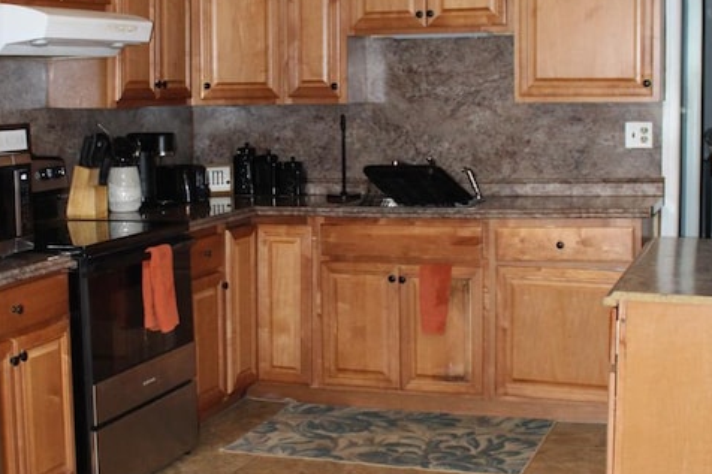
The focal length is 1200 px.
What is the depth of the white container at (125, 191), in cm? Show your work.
Endpoints: (125, 165), (125, 217)
True span ≈ 20.7 cm
Span in the image = 217 − 165 = 52 px
Depth = focal length × true span / span in the image = 1200 × 20.7 / 52 = 477.7 cm
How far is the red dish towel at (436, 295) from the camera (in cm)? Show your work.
Endpoints: (434, 263), (434, 335)
True span ≈ 29.6 cm
Span in the image = 335 − 263 = 72 px
Depth = focal length × true span / span in the image = 1200 × 29.6 / 72 = 493.3 cm
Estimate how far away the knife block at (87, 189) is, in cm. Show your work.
Endpoints: (86, 167), (86, 220)
True span ≈ 21.1 cm
Span in the image = 220 − 167 = 53 px
Depth = focal length × true span / span in the image = 1200 × 21.1 / 53 = 477.7 cm
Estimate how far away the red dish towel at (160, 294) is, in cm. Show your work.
Endpoints: (158, 245), (162, 334)
True span ≈ 31.8 cm
Span in the image = √((162 − 158)² + (334 − 245)²) = 89 px
Depth = focal length × true span / span in the image = 1200 × 31.8 / 89 = 428.8 cm
